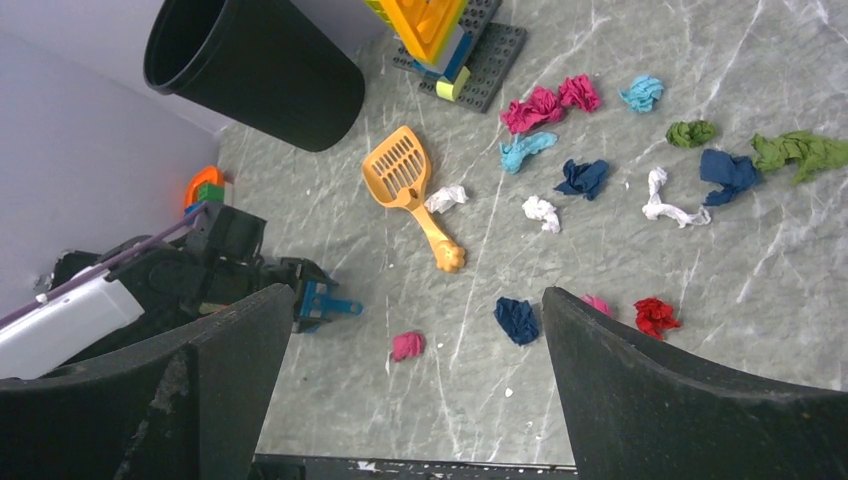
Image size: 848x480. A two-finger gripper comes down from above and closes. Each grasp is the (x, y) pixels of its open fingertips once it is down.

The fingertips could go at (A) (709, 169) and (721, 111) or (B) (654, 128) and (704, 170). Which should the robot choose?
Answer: B

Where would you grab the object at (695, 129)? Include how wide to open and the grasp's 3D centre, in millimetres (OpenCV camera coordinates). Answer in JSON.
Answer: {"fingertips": [[672, 171], [710, 104]], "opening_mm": 78, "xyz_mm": [267, -102, 442]}

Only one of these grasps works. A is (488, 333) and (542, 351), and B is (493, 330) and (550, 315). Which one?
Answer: B

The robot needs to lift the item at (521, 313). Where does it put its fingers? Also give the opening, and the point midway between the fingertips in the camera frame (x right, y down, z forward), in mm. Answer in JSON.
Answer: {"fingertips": [[495, 326], [545, 314]], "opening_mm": 62, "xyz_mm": [101, 95, 495]}

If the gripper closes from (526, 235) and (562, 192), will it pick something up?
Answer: No

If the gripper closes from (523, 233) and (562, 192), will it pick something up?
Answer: No

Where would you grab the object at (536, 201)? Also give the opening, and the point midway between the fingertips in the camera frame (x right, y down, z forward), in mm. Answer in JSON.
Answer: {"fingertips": [[527, 194], [562, 238]], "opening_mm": 73, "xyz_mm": [133, -27, 514]}

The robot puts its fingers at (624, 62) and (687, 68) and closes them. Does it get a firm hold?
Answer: No

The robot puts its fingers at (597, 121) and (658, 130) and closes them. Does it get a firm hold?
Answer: No

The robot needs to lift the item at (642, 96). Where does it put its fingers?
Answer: [[624, 123], [658, 72]]

